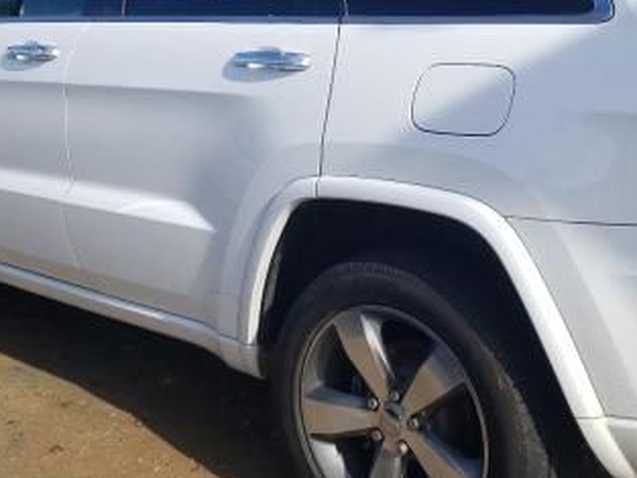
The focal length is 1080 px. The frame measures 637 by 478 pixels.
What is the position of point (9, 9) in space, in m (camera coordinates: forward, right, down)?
(3.94, -1.11, -0.83)

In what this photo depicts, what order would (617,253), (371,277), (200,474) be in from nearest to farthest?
(617,253) < (371,277) < (200,474)

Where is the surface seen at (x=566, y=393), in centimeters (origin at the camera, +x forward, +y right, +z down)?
(239, 55, 34)

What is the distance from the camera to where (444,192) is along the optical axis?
2490mm

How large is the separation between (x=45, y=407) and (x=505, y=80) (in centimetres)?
229

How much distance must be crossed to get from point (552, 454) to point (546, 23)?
3.30 feet

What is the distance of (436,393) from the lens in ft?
8.73

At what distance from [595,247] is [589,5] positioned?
0.54m

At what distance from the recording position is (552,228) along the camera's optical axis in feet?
7.67

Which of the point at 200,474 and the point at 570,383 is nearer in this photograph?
the point at 570,383

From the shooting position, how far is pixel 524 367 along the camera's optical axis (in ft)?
8.22

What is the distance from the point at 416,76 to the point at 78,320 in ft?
9.18

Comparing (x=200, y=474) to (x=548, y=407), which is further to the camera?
(x=200, y=474)

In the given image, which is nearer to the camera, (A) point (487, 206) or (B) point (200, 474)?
(A) point (487, 206)

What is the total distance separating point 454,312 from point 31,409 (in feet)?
6.47

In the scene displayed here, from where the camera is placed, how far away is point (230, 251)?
3.05 m

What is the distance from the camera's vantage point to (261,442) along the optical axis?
3.69 meters

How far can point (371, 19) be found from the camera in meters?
2.77

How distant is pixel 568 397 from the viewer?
239 centimetres

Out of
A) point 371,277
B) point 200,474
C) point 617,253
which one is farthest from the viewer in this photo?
point 200,474

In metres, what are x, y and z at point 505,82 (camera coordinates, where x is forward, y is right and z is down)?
(2.40, 0.42, -0.35)

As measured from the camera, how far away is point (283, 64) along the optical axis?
2.87 metres

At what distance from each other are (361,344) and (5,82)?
68.7 inches
